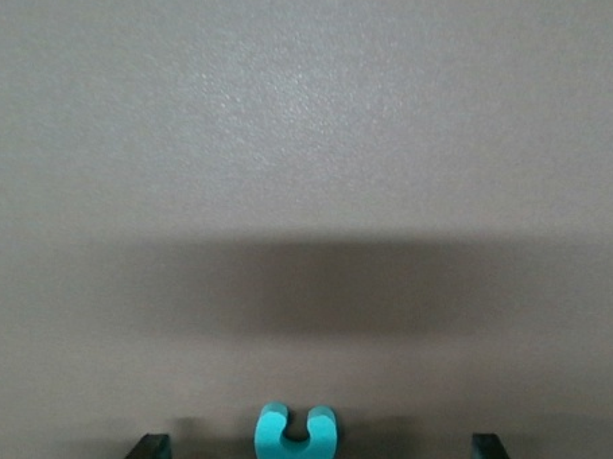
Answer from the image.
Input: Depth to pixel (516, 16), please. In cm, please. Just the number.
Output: 15.1
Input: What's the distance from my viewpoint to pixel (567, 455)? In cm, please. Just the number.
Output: 15.9
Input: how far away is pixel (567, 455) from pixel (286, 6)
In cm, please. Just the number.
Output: 16.5
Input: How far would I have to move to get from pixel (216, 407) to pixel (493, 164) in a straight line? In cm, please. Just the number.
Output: 11.4
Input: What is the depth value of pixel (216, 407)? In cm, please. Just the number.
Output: 16.4
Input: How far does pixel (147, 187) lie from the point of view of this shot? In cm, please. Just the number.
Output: 16.0
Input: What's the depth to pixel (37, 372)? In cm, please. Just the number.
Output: 16.6
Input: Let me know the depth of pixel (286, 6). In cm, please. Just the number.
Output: 15.4
